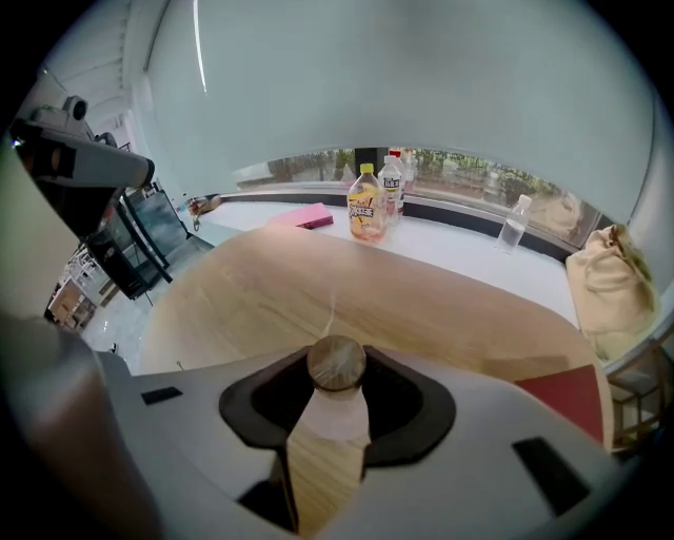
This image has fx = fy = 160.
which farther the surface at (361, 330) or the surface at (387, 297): the surface at (387, 297)
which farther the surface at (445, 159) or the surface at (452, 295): the surface at (445, 159)
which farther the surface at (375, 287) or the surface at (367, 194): the surface at (367, 194)
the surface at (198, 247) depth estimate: 155.6 cm
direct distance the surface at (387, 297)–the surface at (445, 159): 58.6 cm
